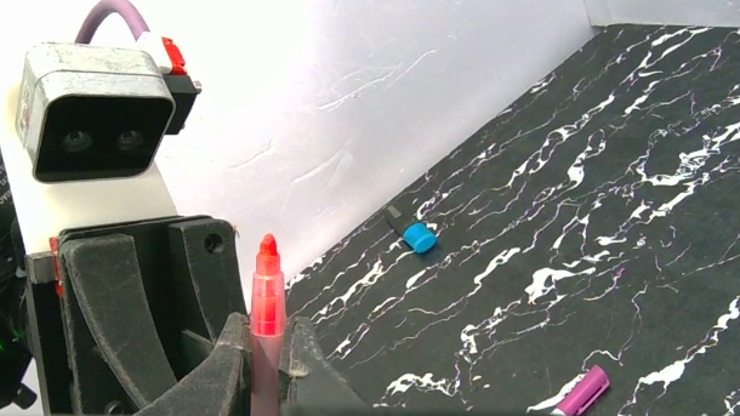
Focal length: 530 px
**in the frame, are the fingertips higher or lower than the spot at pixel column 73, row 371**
higher

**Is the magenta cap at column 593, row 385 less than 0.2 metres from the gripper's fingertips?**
no

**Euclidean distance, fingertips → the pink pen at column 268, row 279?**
2.1 centimetres

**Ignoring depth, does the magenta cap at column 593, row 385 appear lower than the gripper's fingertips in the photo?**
yes

